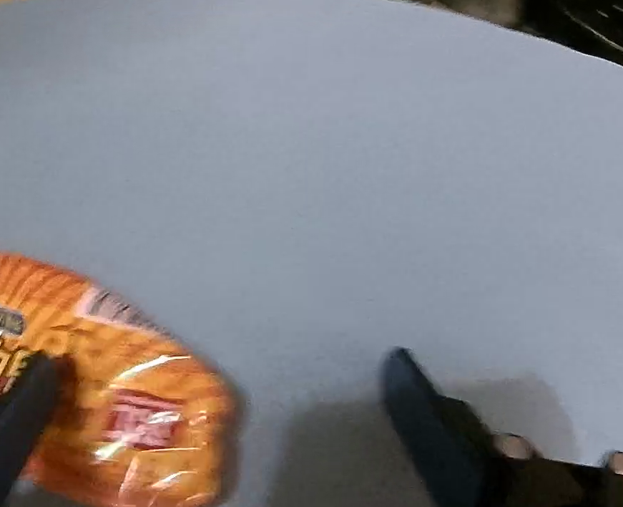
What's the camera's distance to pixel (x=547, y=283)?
about 15.6 centimeters
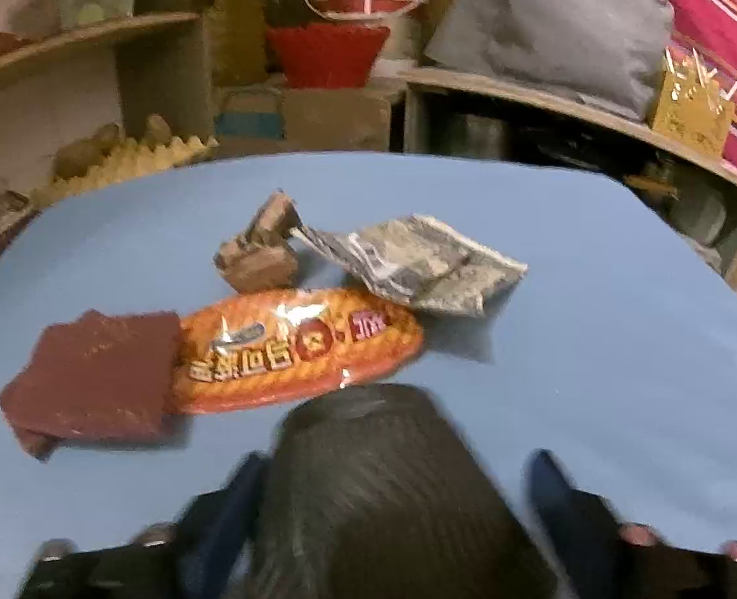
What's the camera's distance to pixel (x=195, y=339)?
about 18.8 centimeters
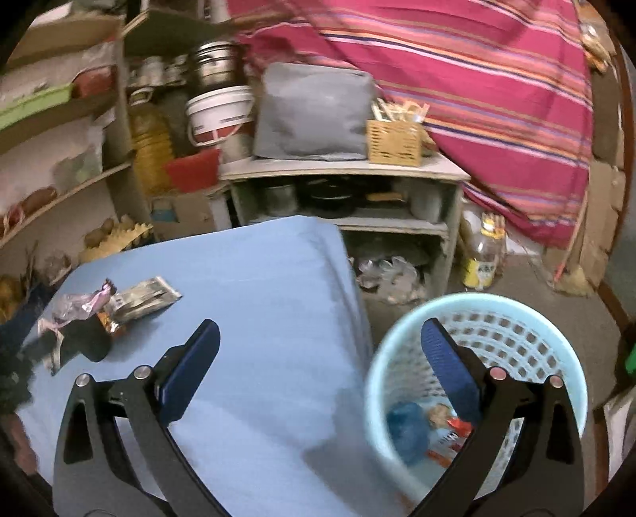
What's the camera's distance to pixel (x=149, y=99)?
about 74.6 centimeters
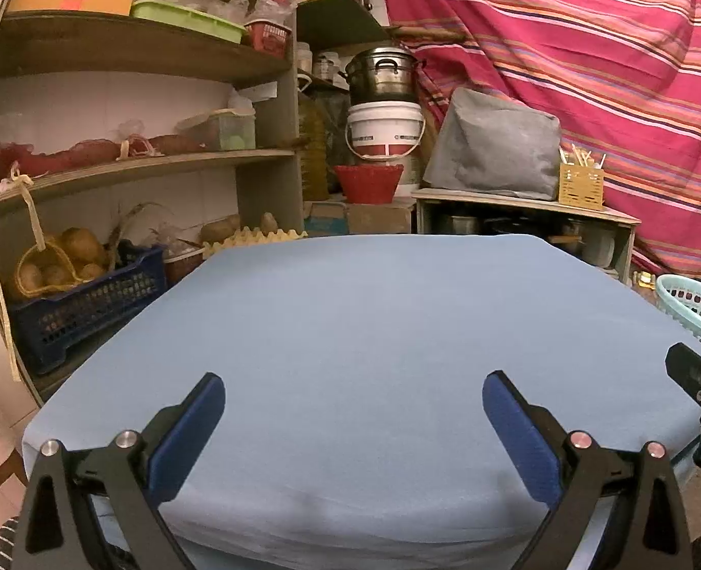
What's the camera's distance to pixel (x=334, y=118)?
about 122.0 centimeters
